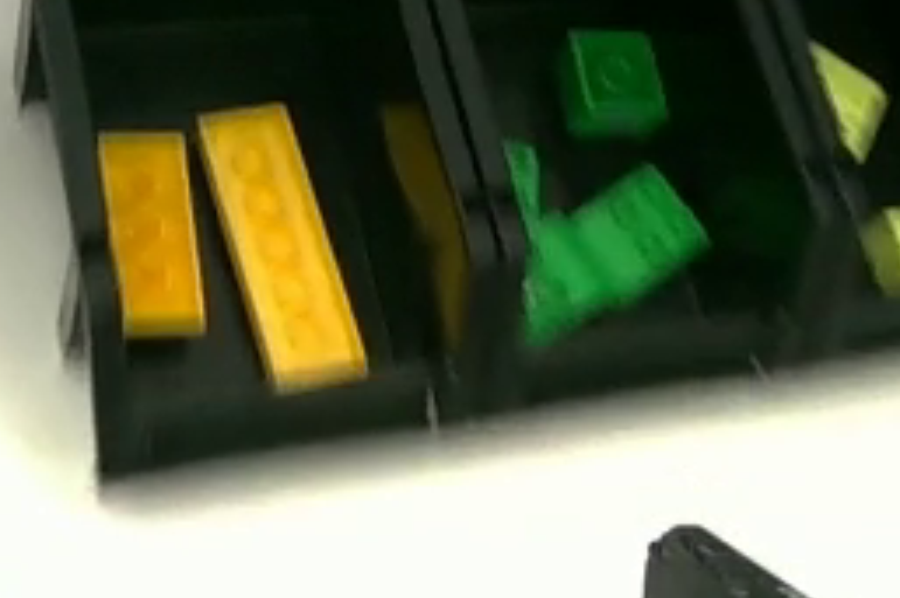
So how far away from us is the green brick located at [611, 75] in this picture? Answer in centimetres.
That's 49.8 centimetres.
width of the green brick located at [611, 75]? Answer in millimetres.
That'd be about 37 millimetres.
